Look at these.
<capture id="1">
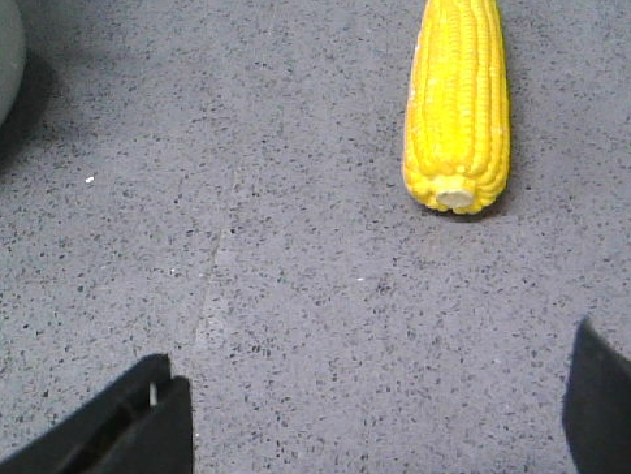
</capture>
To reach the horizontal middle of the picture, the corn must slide left.
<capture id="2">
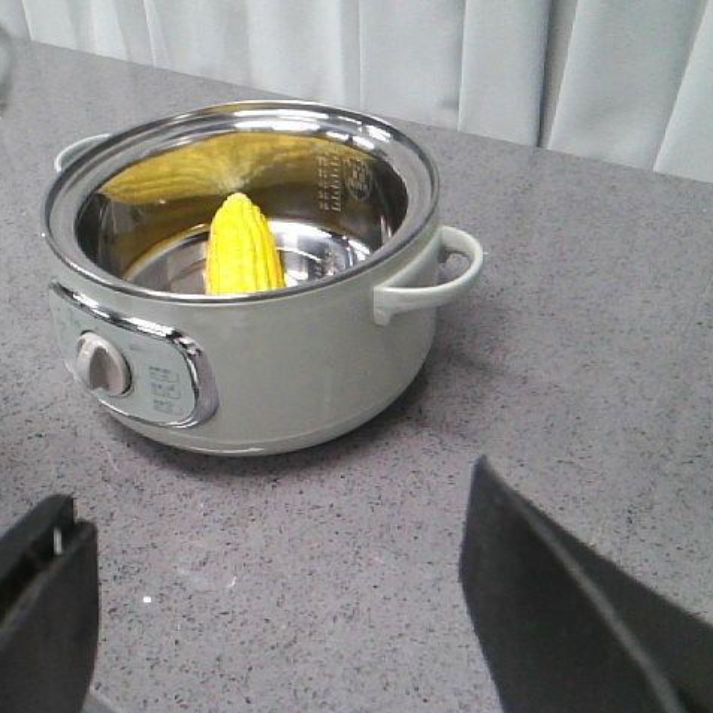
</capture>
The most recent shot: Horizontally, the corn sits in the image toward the left.
